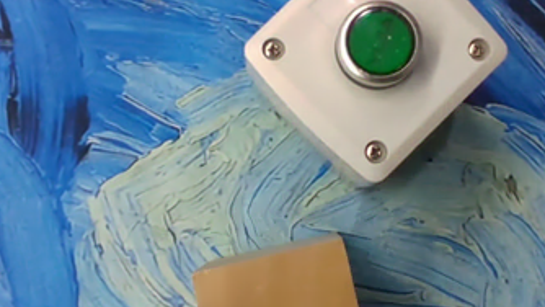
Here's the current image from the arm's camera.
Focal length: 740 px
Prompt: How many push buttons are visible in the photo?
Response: There is one push button.

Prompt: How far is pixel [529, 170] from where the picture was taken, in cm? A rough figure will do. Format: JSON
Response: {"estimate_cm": 33}

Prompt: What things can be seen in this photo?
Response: A white box with a push button and a tan block are on a surface with a painted swirl pattern.

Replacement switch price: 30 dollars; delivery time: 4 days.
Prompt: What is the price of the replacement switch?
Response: The replacement switch costs 30 dollars.

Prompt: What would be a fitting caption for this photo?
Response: Push-button box on a painterly backdrop

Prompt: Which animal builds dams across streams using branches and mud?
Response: The beaver

